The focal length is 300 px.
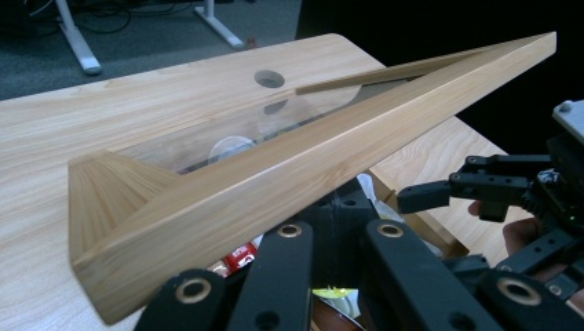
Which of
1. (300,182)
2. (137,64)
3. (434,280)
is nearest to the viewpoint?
(434,280)

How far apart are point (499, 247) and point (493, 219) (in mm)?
157

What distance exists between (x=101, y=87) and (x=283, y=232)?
1.399ft

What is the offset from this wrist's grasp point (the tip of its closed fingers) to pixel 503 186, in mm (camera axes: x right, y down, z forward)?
(140, 7, 97)

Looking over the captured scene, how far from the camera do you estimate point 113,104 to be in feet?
1.25

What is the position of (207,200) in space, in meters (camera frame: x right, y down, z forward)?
(-0.018, 0.008, 0.065)

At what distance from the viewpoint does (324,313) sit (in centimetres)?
23.1

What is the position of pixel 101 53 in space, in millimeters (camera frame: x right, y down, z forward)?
(-976, -576, 1516)

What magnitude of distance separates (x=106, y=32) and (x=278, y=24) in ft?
3.59

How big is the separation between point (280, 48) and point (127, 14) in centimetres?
174.1

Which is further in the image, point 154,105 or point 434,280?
point 154,105

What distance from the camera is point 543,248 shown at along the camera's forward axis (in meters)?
0.17

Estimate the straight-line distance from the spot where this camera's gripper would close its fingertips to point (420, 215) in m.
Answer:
0.19

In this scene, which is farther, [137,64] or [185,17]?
[185,17]

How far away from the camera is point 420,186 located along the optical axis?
0.769ft

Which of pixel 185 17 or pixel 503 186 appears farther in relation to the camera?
pixel 185 17

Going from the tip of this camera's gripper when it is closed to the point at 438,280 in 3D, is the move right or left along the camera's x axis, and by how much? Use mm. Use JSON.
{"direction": "right", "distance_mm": 17}

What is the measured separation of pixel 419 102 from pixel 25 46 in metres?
1.96

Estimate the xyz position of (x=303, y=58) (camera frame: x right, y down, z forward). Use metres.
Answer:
(0.021, -0.197, 0.550)

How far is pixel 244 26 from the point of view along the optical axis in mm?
2008

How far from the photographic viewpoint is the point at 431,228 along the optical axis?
261 millimetres

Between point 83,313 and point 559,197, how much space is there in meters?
0.35

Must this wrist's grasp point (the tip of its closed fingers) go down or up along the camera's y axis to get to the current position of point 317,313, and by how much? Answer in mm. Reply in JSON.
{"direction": "down", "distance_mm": 107}

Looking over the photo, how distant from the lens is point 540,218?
198 millimetres

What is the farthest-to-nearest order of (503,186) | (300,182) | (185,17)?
(185,17) → (503,186) → (300,182)

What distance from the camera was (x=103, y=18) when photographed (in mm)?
1727

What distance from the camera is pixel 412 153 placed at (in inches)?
17.24
